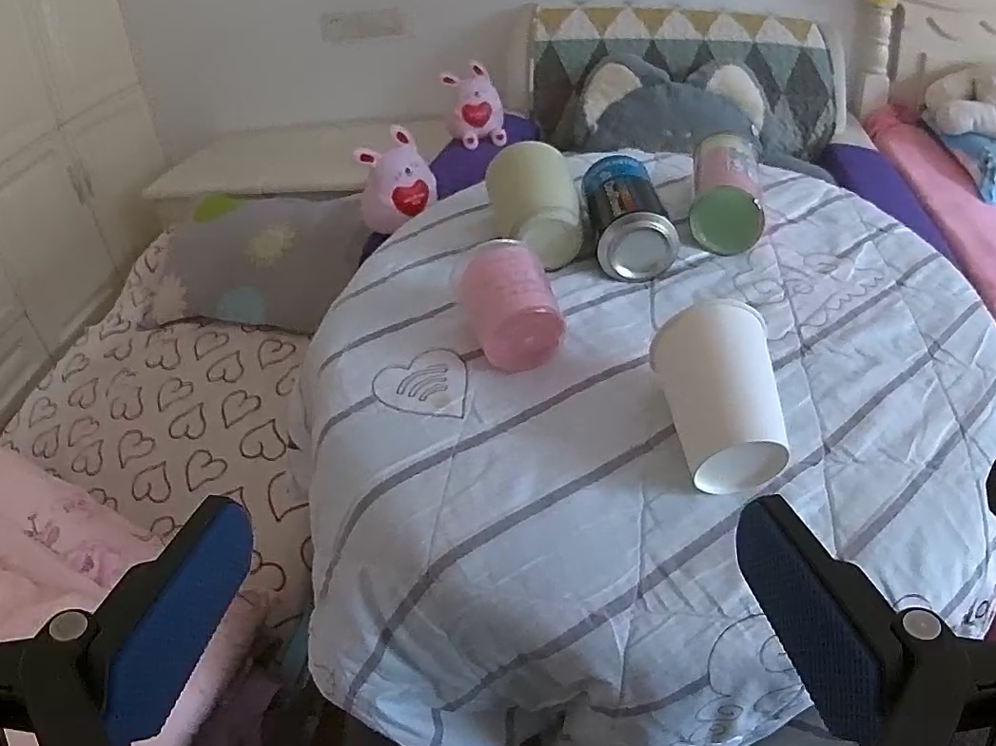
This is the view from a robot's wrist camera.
Can u tell how long the pink cup near (505,296) is
In cm, please. Just the number. 9.0
How about the pink cup near (505,296), does it exceed 3.5 cm across? yes
What is the true 3D distance from the white paper cup near (712,360) to the pink cup near (505,296) (cm)? Just the number. 13.6
How far off is the striped quilt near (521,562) from whoever took this picture (cm)? Just the number. 27.9
Along the viewing direction, how far away is the white paper cup near (712,360) (cm)? Just the number. 29.5
